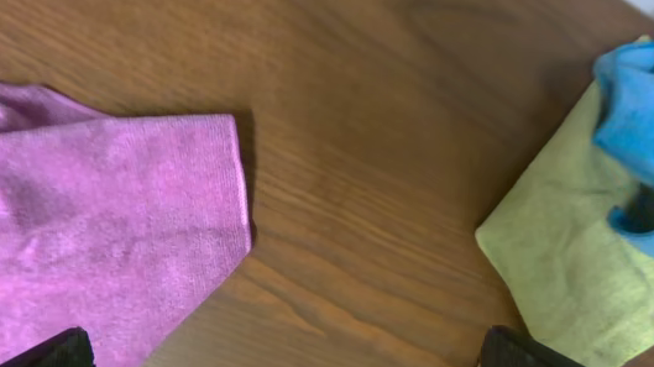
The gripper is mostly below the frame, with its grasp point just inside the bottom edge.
Is the purple cloth at (68,216) on the left or right of the gripper as seen in the photo?
Left
Is the blue cloth at (637,71) on the left or right of the gripper as seen in the photo?
Right
Distance from the jaw tips to the blue cloth at (637,71) along the approach axis?
9.6 inches
what's the forward distance to the purple cloth at (68,216) from the fingertips along the approach axis
6.0 inches
In the wrist camera's image, what's the vertical gap between the blue cloth at (637,71) and the gripper's pointing direction?
Up 1.7 inches
